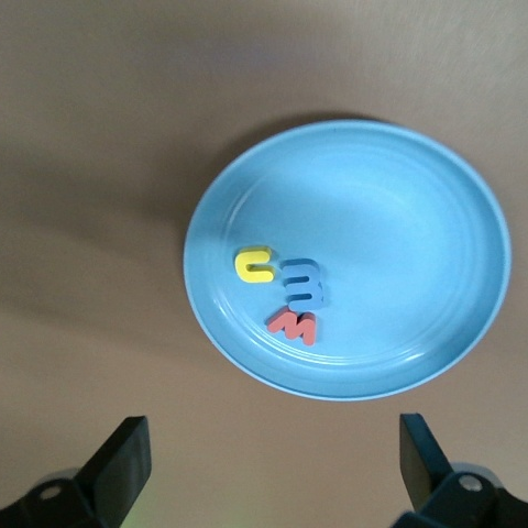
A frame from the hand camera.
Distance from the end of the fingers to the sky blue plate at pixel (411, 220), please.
15.1 cm
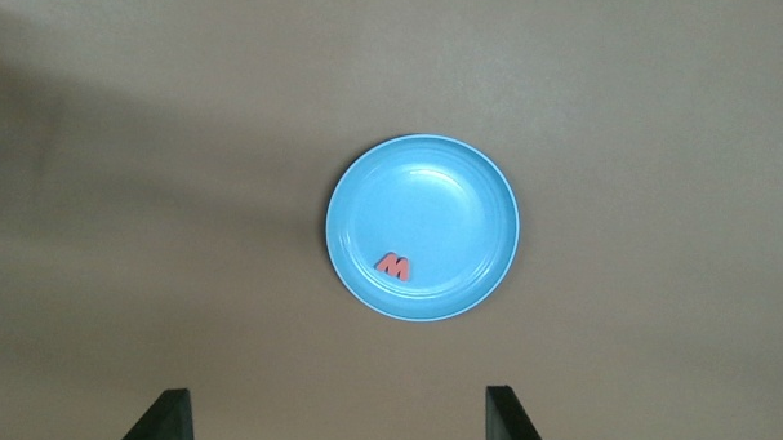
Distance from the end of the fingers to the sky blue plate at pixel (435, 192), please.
37.4 cm
